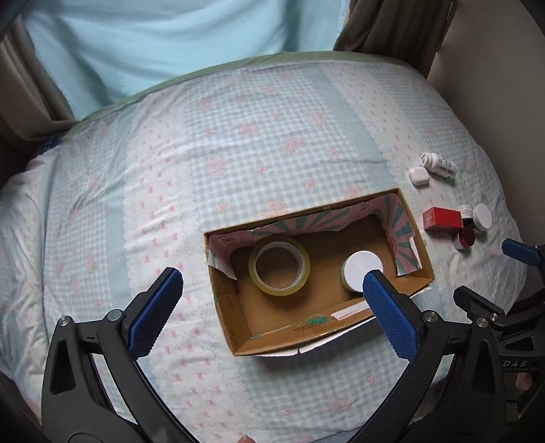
[request] What is the distance between the camera and the surface at (263, 55)? A rough figure will do.
[reply] 57 centimeters
[request] Along the viewing direction, how far away is the surface at (395, 297)? A rough figure will do.
[reply] 8 centimeters
[request] Distance, the surface at (263, 55) to the surface at (426, 71)? A rough figure will do.
[reply] 79 centimeters
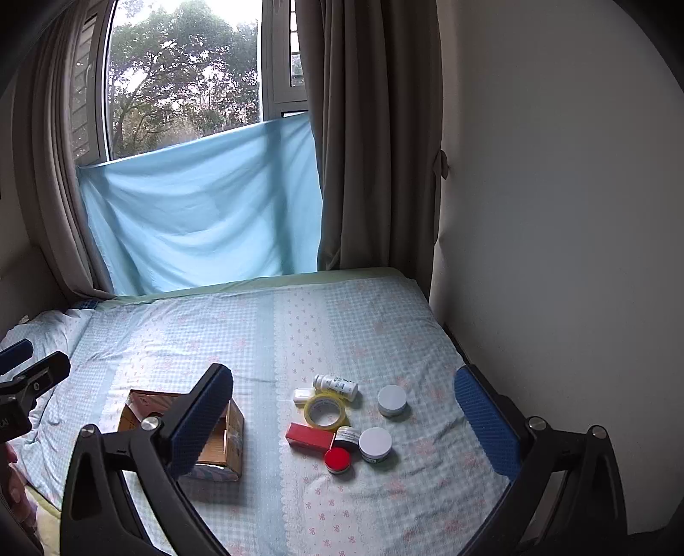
[request] What is the distance between the camera and the surface at (225, 231)? A rough figure will do.
[reply] 110 centimeters
[request] Along the viewing direction, how far away is the surface at (228, 129)? A rough figure will do.
[reply] 89 centimeters
[request] Distance, the surface at (228, 129) to the surface at (460, 500)? A rough figure will do.
[reply] 144 centimeters
